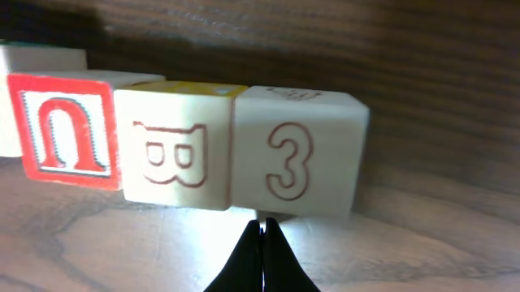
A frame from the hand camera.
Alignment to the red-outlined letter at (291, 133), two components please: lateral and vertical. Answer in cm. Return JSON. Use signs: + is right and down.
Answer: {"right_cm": 0.8, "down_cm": -4.8}
